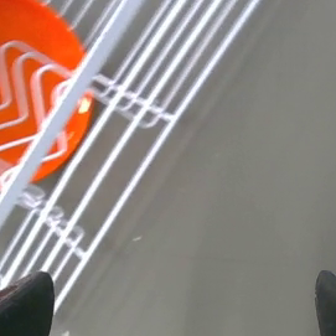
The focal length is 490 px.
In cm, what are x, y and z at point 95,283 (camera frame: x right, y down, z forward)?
(-5.1, 8.2, 34.2)

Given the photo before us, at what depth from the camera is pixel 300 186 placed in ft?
0.918

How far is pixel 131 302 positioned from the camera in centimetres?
31.9

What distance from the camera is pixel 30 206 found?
0.413 metres

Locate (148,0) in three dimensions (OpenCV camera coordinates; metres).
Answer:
(-0.016, -0.138, 0.420)

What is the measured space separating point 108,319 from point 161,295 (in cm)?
4.5

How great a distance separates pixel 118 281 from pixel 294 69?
18.2cm

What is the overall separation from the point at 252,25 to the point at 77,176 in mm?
175

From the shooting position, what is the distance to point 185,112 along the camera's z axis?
0.352 meters

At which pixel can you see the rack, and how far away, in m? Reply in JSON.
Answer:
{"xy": [121, 25], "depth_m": 0.254}

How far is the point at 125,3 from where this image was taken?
252 mm

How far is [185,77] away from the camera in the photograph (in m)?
0.364

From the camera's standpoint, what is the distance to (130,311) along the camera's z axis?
0.316 meters

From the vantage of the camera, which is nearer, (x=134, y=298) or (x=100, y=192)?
(x=134, y=298)

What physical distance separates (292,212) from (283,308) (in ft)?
0.180

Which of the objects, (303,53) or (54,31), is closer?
(303,53)

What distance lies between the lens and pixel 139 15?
1.375ft

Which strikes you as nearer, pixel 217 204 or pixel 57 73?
pixel 217 204
